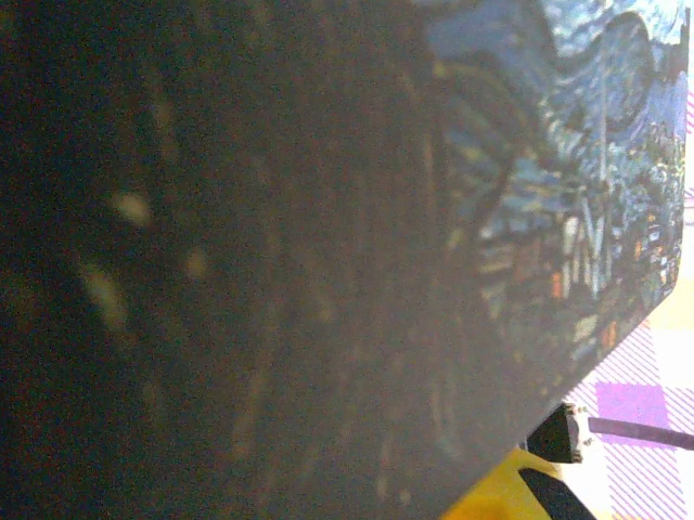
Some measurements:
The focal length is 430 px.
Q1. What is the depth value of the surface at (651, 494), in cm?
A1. 56.6 cm

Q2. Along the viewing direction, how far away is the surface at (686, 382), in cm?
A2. 61.0 cm

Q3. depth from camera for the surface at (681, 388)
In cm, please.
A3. 60.9 cm

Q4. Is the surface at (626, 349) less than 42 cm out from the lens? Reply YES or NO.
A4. NO

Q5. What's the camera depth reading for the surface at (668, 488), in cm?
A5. 56.3 cm

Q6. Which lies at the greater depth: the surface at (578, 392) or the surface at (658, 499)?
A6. The surface at (578, 392)

